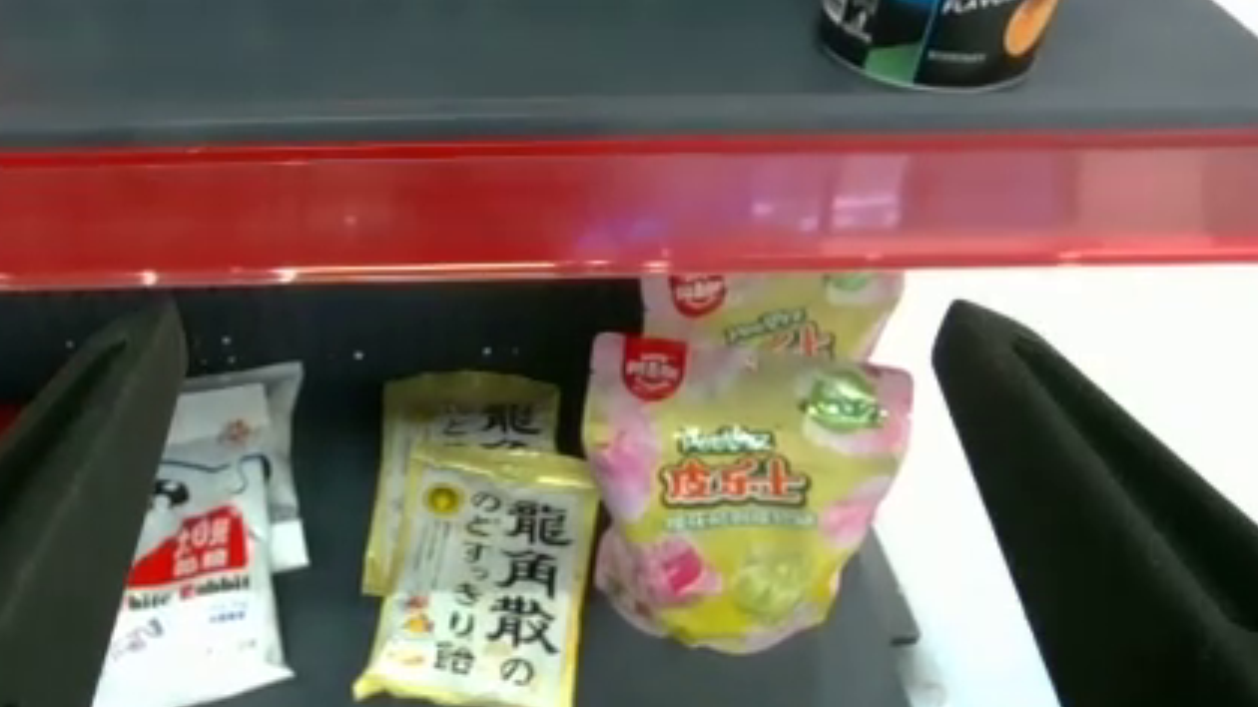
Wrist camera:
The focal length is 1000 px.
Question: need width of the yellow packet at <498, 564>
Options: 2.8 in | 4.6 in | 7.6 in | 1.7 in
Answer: 4.6 in

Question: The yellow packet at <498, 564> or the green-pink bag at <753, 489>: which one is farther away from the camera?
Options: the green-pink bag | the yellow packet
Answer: the yellow packet

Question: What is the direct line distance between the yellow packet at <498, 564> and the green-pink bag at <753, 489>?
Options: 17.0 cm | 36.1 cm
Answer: 17.0 cm

